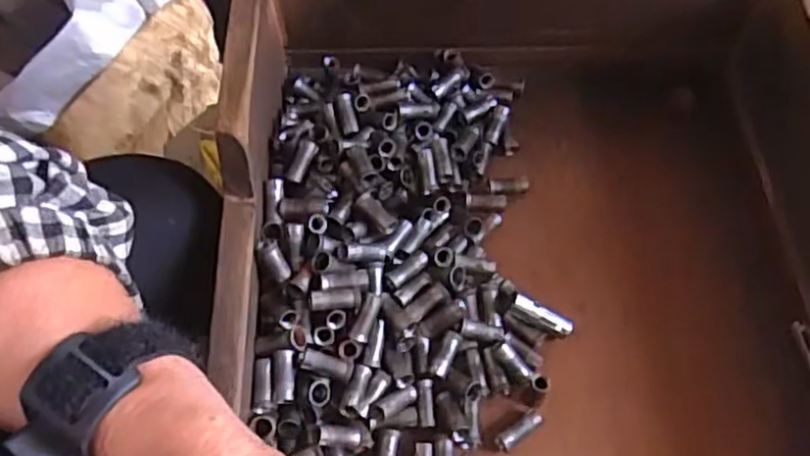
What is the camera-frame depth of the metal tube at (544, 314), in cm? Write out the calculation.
Opposite edges: (512, 301), (571, 334)
True span parallel to the image plane ≈ 3.6 cm
Span in pixels = √((571 - 512)² + (334 - 301)²) = 68 px
Focal length ≈ 700 px
Depth = focal length × true span / span in pixels = 700 × 3.6 / 68 = 37.1 cm
